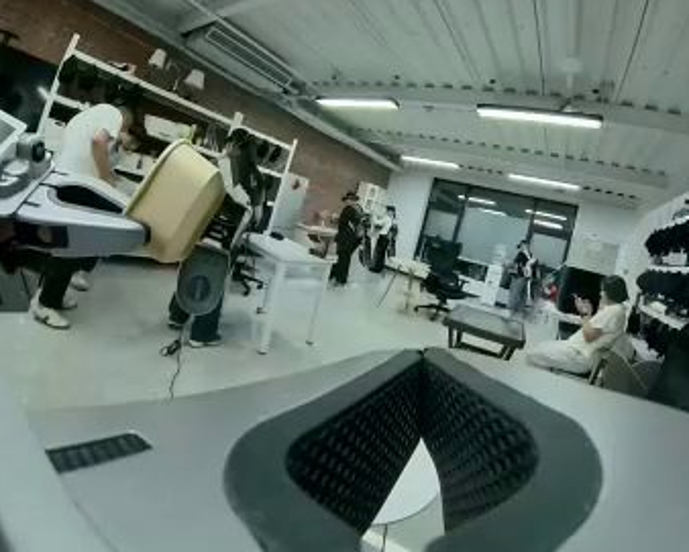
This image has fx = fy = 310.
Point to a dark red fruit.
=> dark red fruit not visible
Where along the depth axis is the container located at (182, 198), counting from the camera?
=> 0.9 ft
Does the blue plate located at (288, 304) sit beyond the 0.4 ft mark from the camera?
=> no blue plate visible
